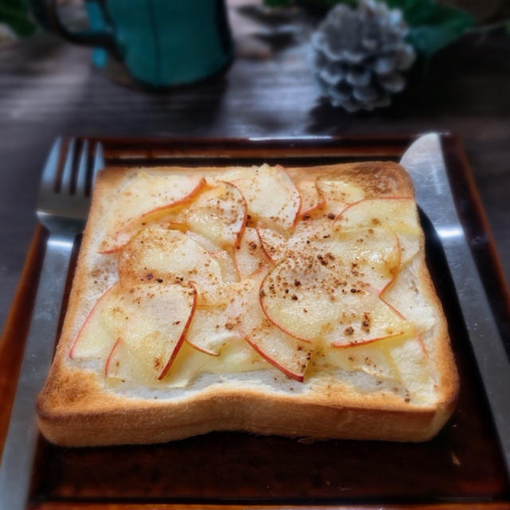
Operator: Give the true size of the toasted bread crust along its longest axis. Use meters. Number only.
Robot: 0.126
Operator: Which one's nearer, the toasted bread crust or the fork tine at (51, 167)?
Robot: toasted bread crust
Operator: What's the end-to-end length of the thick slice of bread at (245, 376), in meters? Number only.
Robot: 0.120
